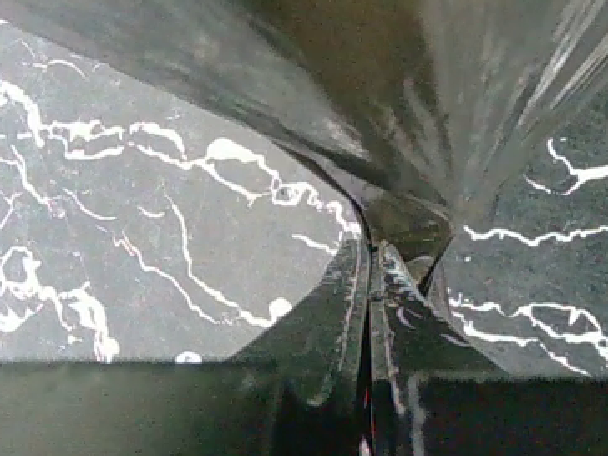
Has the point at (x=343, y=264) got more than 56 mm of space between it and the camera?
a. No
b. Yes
b.
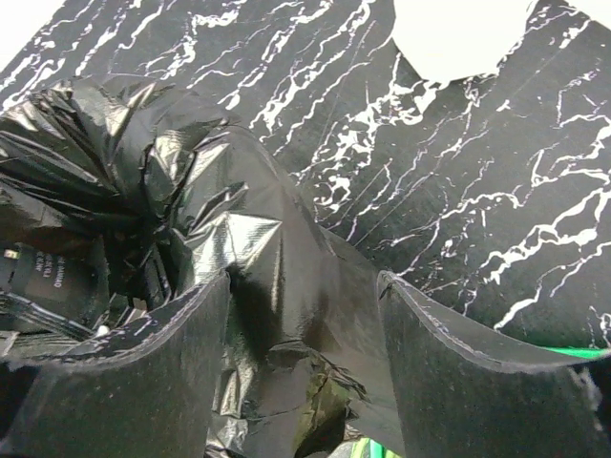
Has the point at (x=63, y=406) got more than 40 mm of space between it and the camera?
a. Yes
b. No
a.
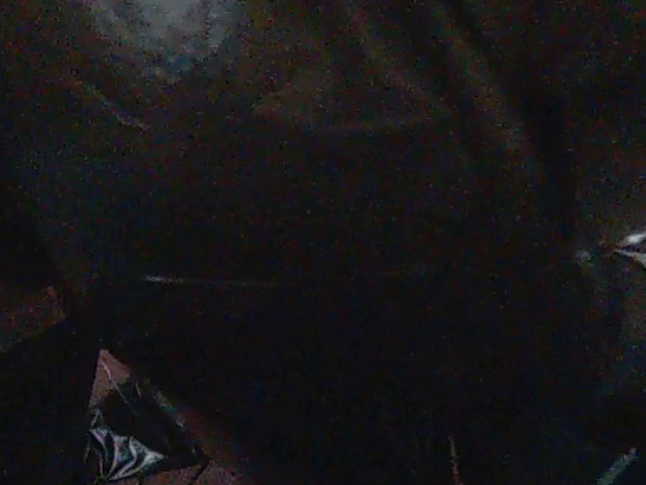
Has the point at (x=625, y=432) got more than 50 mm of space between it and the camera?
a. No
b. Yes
b.
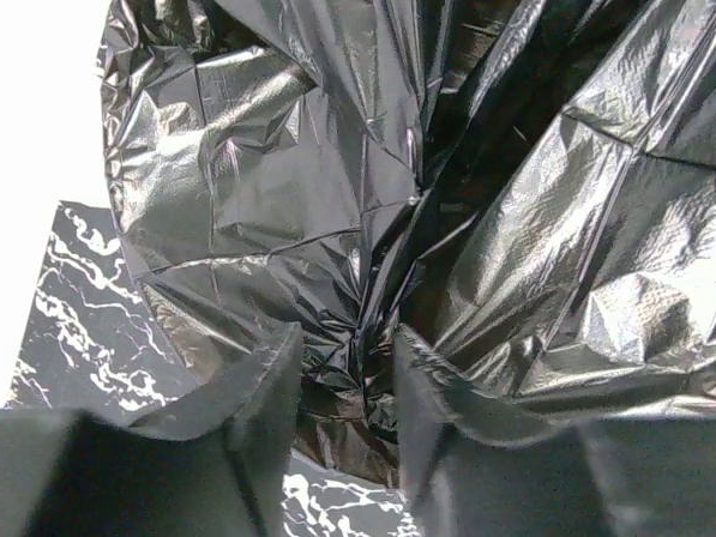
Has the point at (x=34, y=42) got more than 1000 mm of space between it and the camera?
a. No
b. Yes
a.
